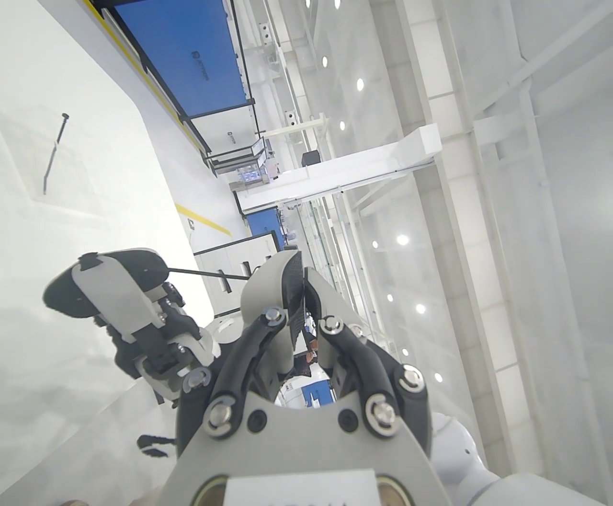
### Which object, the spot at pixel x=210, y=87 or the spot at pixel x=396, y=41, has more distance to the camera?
the spot at pixel x=396, y=41

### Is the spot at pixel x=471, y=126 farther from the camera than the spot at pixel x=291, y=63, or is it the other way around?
the spot at pixel x=291, y=63

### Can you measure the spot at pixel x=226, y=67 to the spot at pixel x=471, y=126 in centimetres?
301 cm

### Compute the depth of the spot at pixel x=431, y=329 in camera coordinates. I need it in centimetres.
400 cm

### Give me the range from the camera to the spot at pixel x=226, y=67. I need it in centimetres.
210 cm

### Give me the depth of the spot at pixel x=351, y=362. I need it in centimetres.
8 cm

